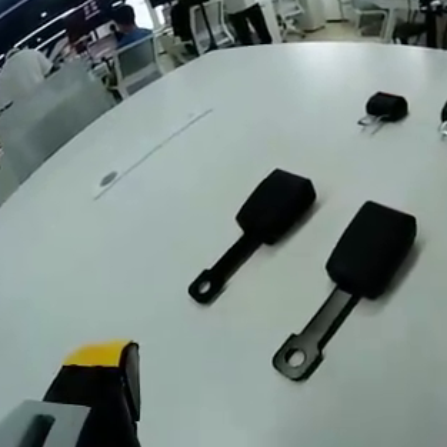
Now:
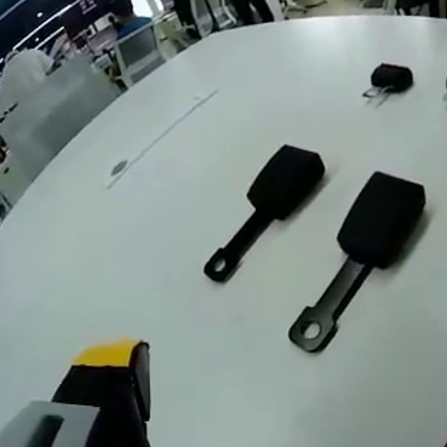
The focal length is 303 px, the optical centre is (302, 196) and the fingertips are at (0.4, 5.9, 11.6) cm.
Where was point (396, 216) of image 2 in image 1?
[387, 247]
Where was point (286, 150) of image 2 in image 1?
[277, 174]
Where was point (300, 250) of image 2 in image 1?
[288, 276]
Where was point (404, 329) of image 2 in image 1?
[391, 359]
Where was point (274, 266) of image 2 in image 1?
[260, 291]
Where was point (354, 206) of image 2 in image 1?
[344, 235]
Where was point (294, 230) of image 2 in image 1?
[283, 256]
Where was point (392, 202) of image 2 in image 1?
[382, 232]
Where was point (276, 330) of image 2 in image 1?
[259, 357]
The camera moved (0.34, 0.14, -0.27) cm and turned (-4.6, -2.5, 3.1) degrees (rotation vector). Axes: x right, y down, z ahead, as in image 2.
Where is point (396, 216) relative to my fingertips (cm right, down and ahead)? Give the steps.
In image 1: (387, 247)
Lens distortion: small
Without the rotation = (387, 247) rotated by (4.6, 2.5, -3.1) degrees = (403, 218)
Parallax in x = 403 - 396 = 7 px, too small to triangulate
Depth ≈ 21.8 cm
Right of the camera ≈ 7.1 cm
Down from the camera ≈ 1.5 cm
From the fingertips = (right, down, depth) - fingertips = (7.1, 1.5, 21.8) - (0.4, 5.9, 11.6) = (6.7, -4.4, 10.2) cm
Would closing now pinch that exact spot? no
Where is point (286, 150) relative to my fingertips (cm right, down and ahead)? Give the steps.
In image 1: (277, 174)
Lens distortion: small
Without the rotation = (277, 174) rotated by (4.6, 2.5, -3.1) degrees = (288, 150)
Parallax in x = 288 - 286 = 2 px, too small to triangulate
Depth ≈ 29.9 cm
Right of the camera = (x - centre x) · depth / focal length = (286 - 302) · 29.9 / 303 = -1.6 cm
Down from the camera = (y - centre y) · depth / focal length = (150 - 196) · 29.9 / 303 = -4.5 cm
From the fingertips = (right, down, depth) - fingertips = (-1.6, -4.5, 29.9) - (0.4, 5.9, 11.6) = (-2.0, -10.4, 18.3) cm
Would closing now pinch that exact spot? no
